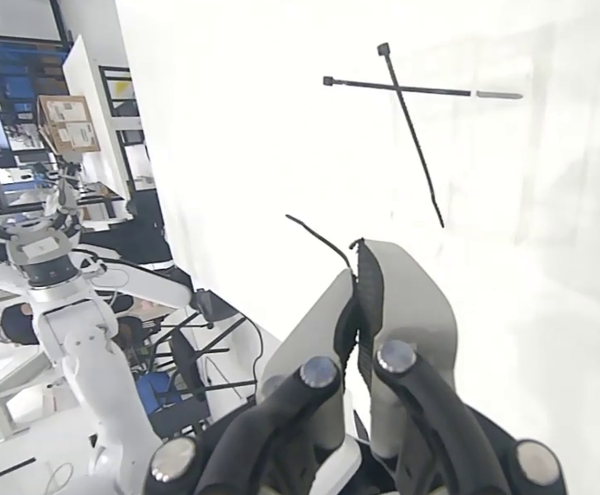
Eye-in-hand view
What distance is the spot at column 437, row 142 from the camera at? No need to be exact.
about 8 inches
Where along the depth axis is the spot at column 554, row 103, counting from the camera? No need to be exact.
about 6 inches
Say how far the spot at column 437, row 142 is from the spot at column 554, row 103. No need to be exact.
about 3 inches
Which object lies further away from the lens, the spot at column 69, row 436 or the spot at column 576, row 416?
the spot at column 69, row 436
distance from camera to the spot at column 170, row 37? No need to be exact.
about 22 inches
